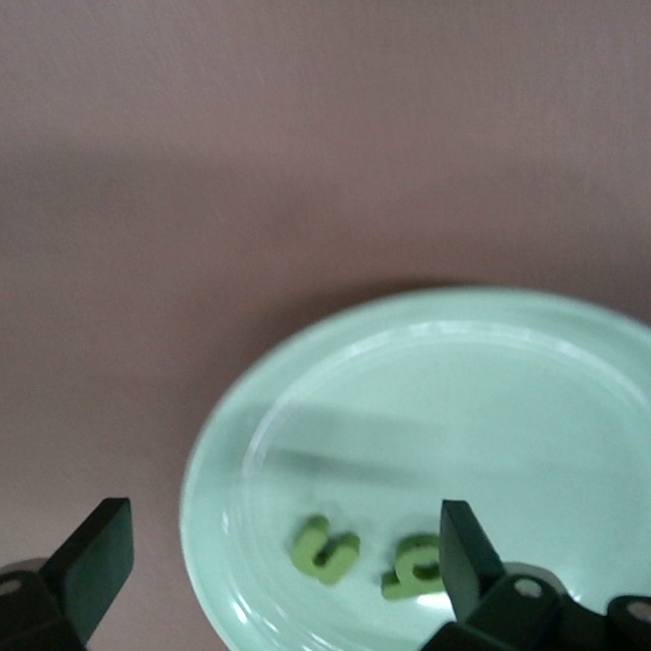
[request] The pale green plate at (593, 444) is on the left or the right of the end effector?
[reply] Right
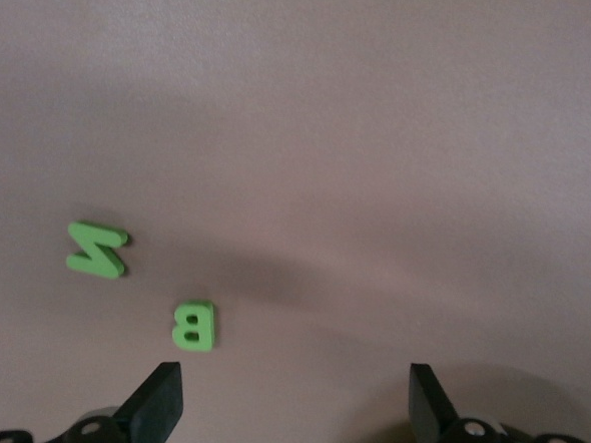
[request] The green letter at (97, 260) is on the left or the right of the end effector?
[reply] Left
